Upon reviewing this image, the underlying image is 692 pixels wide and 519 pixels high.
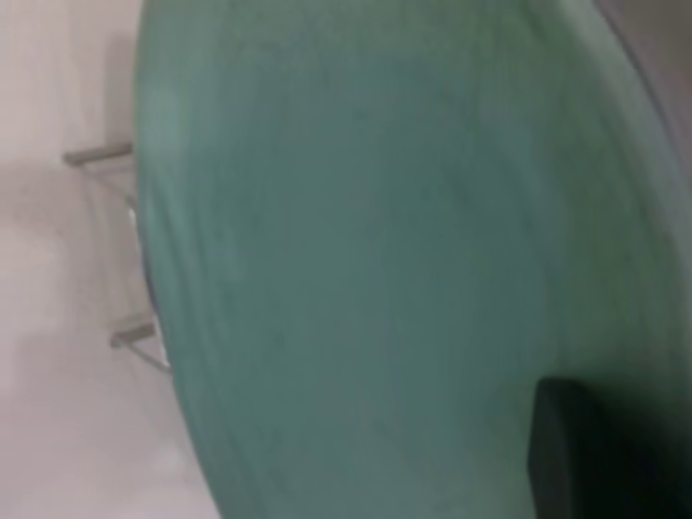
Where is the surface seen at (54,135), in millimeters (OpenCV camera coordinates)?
(-126, -57, 293)

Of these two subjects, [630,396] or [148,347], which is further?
[148,347]

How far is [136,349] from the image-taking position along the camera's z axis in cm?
31.9

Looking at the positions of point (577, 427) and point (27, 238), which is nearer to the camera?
point (577, 427)

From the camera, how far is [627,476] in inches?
3.63

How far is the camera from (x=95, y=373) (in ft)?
1.021

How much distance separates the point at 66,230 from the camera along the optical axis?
0.982ft

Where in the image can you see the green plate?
(378, 248)

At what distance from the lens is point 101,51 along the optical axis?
0.981 ft

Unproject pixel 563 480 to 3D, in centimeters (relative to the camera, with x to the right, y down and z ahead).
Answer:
(3.2, 3.1, 9.5)

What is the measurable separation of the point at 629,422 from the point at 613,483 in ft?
0.096

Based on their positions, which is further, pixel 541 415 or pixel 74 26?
pixel 74 26

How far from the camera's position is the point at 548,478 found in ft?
0.365

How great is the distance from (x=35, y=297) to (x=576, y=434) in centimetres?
25.9

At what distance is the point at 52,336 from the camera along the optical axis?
0.987ft

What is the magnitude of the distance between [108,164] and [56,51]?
5.3 cm

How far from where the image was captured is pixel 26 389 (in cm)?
29.8

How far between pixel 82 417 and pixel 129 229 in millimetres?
91
